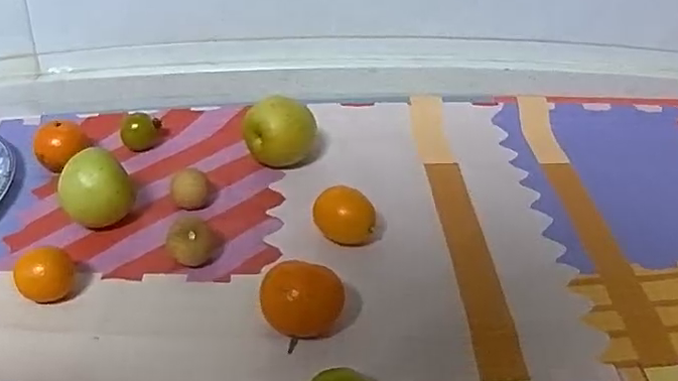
To slide the green fruit at pixel (96, 189) away from the larger orange at pixel (302, 299), which way should I push it, left or right, from the camera's view?
A: left
B: right
Answer: A
To fix the centring error on the green fruit at pixel (96, 189), should the camera be rotated left or right?
A: left
B: right
Answer: A
